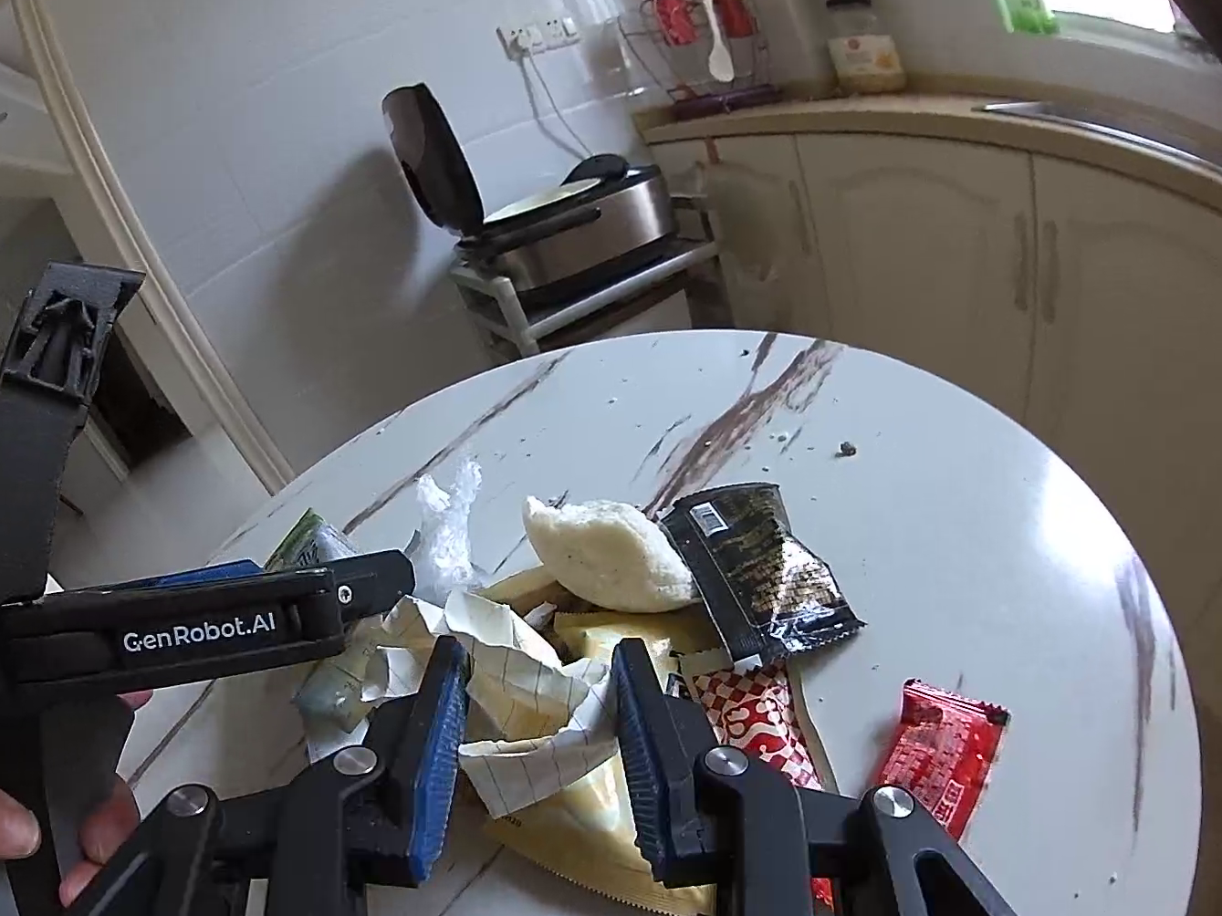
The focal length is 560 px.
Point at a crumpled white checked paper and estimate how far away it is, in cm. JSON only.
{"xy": [532, 712], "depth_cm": 12.3}
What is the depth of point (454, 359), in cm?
111.7
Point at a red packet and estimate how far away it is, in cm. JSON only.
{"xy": [943, 748], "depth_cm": 11.3}
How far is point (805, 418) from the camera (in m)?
0.25
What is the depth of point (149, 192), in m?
0.72
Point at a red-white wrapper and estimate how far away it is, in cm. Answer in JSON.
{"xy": [760, 712], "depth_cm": 14.6}
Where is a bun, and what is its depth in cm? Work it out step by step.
Location: (605, 556)
Endpoints: (535, 552), (682, 560)
Apparent span = sqrt((682 - 535)**2 + (560 - 552)**2) = 147 px
Physical span ~ 4.9 cm
Depth = focal length * physical span / apparent span = 560 * 4.9 / 147 = 18.7 cm
